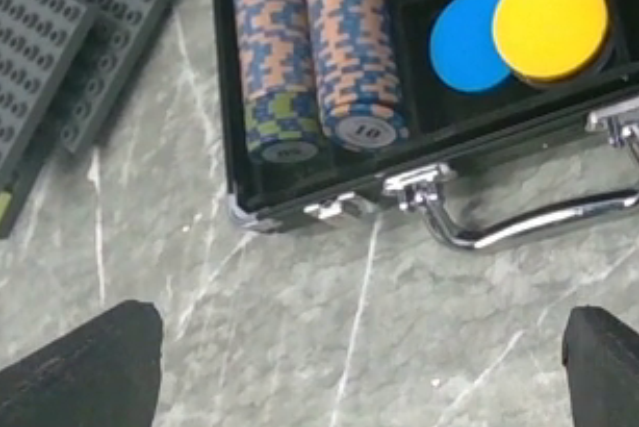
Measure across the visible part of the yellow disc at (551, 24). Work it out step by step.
Actual span ≈ 4.8 cm
Edges: (494, 24), (606, 24)
Apparent span = 606 − 494 = 112 px
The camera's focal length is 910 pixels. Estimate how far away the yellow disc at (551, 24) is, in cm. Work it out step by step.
Depth = focal length × actual span ÷ apparent span = 910 × 4.8 ÷ 112 = 39.0 cm
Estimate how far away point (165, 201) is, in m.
0.519
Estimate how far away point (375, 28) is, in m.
0.418
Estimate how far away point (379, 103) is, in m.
0.406
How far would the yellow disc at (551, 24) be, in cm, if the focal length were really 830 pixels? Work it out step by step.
Depth = focal length × actual span ÷ apparent span = 830 × 4.8 ÷ 112 = 35.6 cm
